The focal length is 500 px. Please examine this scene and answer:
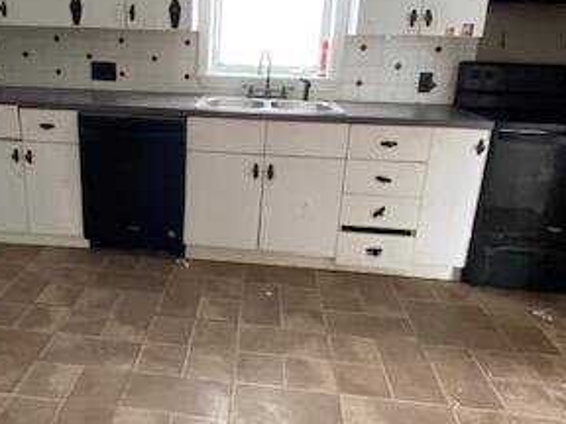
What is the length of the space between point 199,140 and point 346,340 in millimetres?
1282

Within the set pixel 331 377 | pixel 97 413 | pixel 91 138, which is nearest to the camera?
pixel 97 413

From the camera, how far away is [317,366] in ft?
7.46

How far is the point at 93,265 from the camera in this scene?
9.32 ft

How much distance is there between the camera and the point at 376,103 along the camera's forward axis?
327cm

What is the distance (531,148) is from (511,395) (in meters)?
1.29

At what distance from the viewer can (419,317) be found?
9.03 feet

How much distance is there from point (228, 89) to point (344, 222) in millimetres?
1128

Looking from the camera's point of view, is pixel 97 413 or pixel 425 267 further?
pixel 425 267

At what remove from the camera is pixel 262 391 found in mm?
2070

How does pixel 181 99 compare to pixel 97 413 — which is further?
pixel 181 99

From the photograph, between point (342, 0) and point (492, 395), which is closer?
point (492, 395)

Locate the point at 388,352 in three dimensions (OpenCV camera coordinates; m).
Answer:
(0.43, 0.61, 2.43)

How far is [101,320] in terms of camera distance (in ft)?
7.72

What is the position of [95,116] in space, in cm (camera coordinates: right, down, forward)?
(-107, -54, 267)

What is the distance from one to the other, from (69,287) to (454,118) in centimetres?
226

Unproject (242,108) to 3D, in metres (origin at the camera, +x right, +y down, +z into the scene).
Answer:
(-0.25, -0.60, 2.83)

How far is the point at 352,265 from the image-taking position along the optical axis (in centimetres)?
310

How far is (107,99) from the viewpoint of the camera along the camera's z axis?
2849mm

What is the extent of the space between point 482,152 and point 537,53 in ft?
2.91

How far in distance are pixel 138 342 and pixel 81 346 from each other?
0.83ft

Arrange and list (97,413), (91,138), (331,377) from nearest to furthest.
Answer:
(97,413) → (331,377) → (91,138)

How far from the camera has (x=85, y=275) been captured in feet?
8.95
